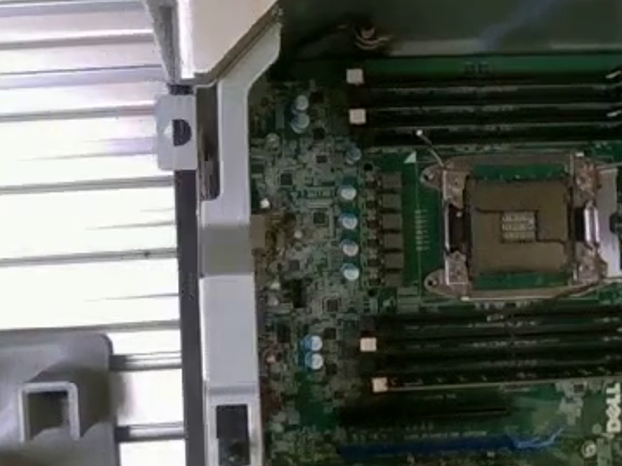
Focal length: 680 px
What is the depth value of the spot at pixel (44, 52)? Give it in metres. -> It's roughly 0.36 metres from the lens.
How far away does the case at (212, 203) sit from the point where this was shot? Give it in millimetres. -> It's 222 millimetres away.
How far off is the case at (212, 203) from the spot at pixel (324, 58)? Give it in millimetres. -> They're about 164 millimetres apart.
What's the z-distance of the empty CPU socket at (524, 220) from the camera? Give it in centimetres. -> That's 38 centimetres.
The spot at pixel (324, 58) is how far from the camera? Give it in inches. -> Looks like 14 inches.
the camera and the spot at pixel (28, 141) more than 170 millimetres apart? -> Yes
